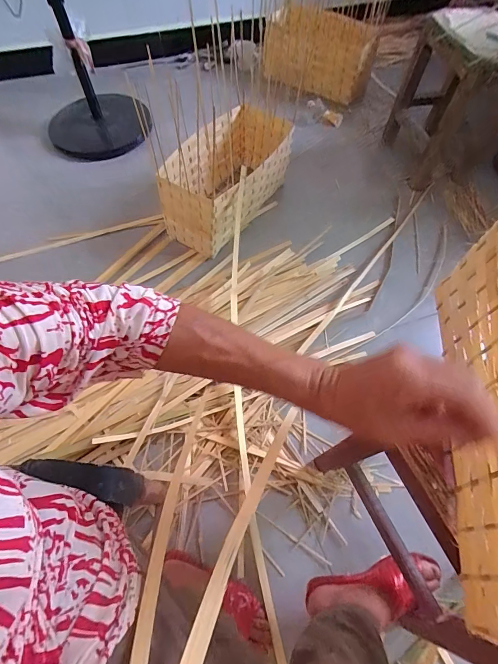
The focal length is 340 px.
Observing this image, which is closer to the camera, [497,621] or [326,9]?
[497,621]

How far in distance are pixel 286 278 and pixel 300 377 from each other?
0.711m

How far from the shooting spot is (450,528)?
1.253 ft

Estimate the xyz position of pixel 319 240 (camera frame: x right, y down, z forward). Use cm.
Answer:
(21.8, -28.3, 107.2)

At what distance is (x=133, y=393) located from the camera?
2.582 feet

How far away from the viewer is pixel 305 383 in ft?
0.978

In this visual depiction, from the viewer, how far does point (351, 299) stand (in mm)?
979

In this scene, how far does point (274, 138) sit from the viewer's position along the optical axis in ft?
3.940

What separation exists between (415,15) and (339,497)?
6.882 feet

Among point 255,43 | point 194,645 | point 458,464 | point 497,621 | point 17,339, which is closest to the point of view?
point 17,339

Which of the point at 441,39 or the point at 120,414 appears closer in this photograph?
the point at 120,414

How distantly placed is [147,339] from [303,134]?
1413 mm

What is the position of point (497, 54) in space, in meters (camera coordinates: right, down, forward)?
(0.640, -0.716, 0.915)

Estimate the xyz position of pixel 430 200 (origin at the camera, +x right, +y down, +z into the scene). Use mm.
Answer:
(615, -447, 1191)

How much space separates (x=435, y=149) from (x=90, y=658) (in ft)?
4.680

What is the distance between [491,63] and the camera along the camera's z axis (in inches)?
36.76

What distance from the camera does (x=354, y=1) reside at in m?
1.306

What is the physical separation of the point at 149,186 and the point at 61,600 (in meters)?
1.150

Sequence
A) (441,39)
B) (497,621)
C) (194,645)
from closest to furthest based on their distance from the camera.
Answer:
(194,645) < (497,621) < (441,39)

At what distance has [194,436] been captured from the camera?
76.4 cm

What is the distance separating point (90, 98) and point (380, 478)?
203.1 centimetres

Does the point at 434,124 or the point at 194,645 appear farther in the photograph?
the point at 434,124

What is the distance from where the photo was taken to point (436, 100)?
1152 mm
